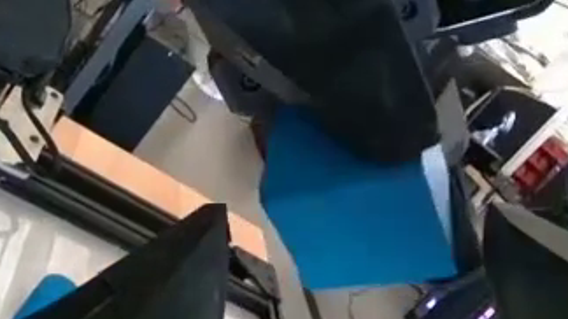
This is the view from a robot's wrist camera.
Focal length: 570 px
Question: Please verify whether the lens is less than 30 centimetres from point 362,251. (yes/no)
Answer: yes

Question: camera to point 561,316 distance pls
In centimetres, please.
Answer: 7.8 centimetres

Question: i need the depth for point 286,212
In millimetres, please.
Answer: 121 millimetres

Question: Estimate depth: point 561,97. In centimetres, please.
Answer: 417.9 centimetres

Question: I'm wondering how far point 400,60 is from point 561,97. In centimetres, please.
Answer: 458.3 centimetres

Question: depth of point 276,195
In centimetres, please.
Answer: 12.2 centimetres

